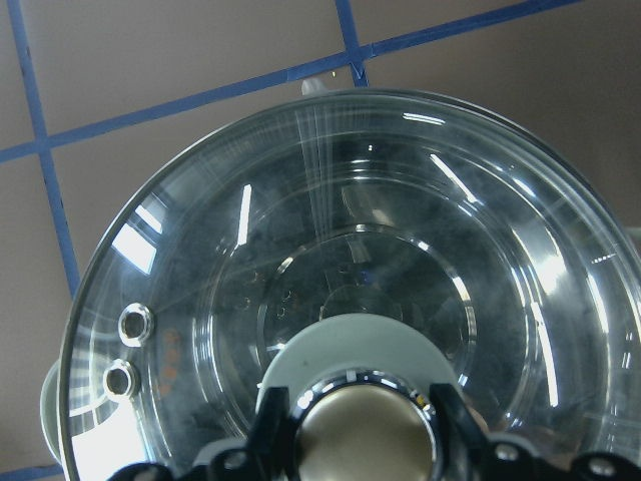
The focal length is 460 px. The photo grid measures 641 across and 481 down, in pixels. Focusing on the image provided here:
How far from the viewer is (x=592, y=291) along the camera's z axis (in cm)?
18.7

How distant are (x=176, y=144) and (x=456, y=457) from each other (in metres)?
0.288

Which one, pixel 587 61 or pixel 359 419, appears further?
pixel 587 61

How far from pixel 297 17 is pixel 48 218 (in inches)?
9.40

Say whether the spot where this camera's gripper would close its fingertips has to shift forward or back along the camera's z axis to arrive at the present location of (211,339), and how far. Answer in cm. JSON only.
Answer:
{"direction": "forward", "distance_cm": 6.7}

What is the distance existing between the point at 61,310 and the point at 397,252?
258mm

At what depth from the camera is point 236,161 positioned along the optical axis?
20.3 centimetres

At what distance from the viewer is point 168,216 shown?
201mm

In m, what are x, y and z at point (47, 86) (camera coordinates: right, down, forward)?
(-0.212, -0.115, 0.350)

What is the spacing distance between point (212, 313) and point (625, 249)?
0.179 meters

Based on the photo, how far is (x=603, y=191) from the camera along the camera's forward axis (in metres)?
0.315

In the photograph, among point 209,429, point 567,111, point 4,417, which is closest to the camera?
point 209,429

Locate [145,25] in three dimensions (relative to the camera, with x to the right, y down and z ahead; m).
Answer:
(-0.135, -0.159, 0.345)

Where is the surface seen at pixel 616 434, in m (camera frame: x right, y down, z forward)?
(0.116, 0.079, 0.184)

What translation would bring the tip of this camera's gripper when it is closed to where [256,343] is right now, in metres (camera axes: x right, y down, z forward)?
(-0.047, -0.005, 0.081)

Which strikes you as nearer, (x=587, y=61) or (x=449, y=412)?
(x=449, y=412)

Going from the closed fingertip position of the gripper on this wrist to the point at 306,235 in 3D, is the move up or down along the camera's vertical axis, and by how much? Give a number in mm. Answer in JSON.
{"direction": "up", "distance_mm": 61}

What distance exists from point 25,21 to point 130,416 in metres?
0.326

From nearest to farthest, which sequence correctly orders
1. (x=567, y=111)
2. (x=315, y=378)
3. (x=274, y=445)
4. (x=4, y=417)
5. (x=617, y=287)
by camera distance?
(x=274, y=445)
(x=315, y=378)
(x=617, y=287)
(x=567, y=111)
(x=4, y=417)

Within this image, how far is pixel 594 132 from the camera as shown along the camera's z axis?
31.7cm

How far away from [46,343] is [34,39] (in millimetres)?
232

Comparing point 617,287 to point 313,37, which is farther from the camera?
point 313,37

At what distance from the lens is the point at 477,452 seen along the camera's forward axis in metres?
0.114

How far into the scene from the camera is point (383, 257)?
0.834 ft

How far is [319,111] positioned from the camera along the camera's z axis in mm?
197

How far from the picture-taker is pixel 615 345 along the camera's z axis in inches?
7.15

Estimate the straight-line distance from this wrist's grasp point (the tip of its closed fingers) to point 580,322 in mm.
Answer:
105
